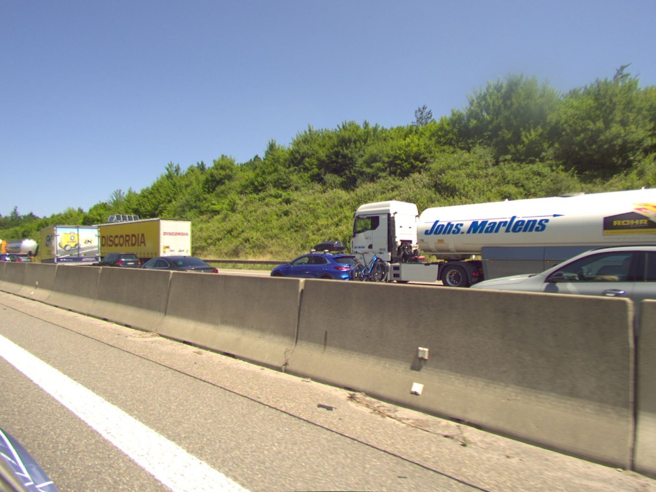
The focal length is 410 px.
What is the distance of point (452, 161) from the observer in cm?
3244

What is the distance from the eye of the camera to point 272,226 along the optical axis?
136ft

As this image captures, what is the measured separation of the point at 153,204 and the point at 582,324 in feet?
263

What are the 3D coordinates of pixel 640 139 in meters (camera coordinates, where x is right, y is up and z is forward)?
(20.66, 6.86, 26.60)

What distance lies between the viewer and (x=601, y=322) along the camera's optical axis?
3.05 m

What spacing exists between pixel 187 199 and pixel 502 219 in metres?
59.2

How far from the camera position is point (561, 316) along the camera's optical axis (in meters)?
3.20

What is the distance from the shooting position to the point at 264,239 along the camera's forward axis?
40337 millimetres

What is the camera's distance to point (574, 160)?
28.5 meters

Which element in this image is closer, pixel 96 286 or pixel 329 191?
pixel 96 286

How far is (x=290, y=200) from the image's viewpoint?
1764 inches

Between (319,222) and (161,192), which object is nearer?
(319,222)

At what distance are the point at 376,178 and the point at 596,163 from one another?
743 inches

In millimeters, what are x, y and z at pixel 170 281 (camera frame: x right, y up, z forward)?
(-2853, -632, 7485)

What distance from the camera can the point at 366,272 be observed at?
44.3ft

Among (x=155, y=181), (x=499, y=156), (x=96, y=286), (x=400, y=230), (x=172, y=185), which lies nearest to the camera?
(x=96, y=286)

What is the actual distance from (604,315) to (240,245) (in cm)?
3934

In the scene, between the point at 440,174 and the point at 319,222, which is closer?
the point at 440,174

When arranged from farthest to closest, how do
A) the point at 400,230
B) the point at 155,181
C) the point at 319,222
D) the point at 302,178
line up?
the point at 155,181, the point at 302,178, the point at 319,222, the point at 400,230

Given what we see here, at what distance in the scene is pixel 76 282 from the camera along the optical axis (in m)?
11.0

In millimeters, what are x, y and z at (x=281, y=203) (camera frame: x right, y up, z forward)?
(-5056, 4478, 44877)

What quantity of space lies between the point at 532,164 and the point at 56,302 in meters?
30.5

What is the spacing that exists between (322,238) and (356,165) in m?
10.8
